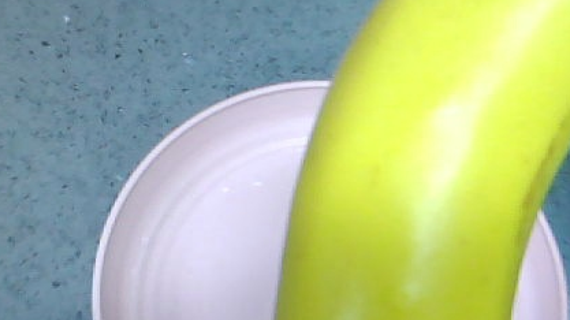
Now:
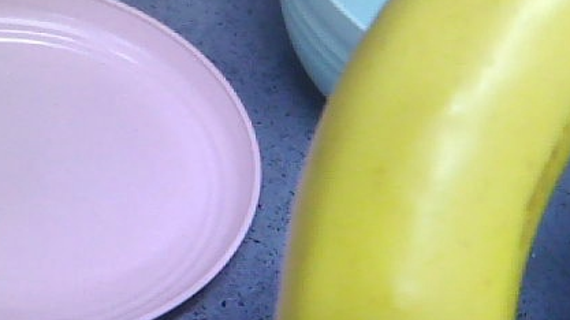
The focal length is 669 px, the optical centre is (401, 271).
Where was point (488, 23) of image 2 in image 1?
moved
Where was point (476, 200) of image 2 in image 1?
moved
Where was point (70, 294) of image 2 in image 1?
out of view
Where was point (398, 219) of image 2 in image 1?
moved
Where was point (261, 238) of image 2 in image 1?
out of view
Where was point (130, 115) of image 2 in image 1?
hidden
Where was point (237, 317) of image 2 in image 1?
out of view
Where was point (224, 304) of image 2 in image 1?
out of view
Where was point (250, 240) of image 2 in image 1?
out of view
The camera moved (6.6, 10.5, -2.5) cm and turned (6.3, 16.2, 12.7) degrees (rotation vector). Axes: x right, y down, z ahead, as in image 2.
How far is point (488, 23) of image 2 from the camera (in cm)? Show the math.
Match in image 1: it moved, so can't triangulate
Estimated depth ~ 9.8 cm
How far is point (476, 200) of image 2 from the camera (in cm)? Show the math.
Match in image 1: it moved, so can't triangulate
Estimated depth ~ 9.9 cm
